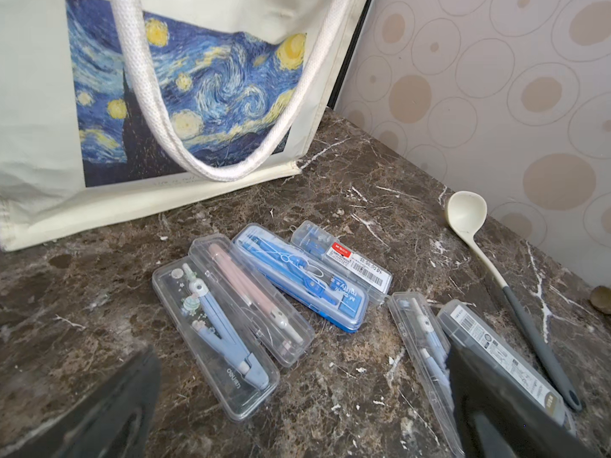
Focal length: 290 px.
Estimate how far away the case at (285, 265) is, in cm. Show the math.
True span ≈ 15.7 cm
Opposite edges: (238, 234), (364, 316)
Apparent span = sqrt((364 - 238)^2 + (316 - 234)^2) = 150 px
Depth = focal length * true span / apparent span = 290 * 15.7 / 150 = 30.4 cm
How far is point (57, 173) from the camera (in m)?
0.23
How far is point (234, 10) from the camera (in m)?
0.21
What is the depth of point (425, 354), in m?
0.28
